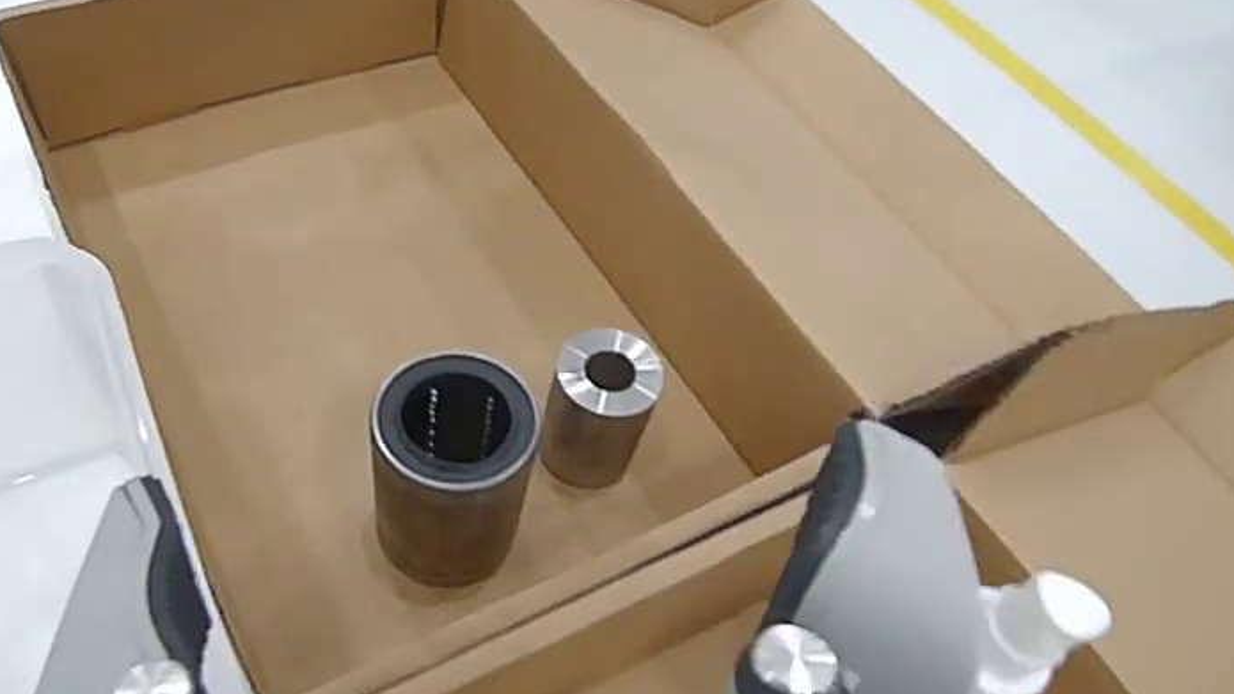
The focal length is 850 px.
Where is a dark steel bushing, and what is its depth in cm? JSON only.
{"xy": [450, 471], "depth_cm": 25.0}
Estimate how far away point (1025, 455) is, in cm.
29.9
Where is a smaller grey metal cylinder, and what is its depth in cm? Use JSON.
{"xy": [604, 403], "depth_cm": 29.1}
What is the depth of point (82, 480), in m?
0.32
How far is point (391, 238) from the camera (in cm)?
38.7
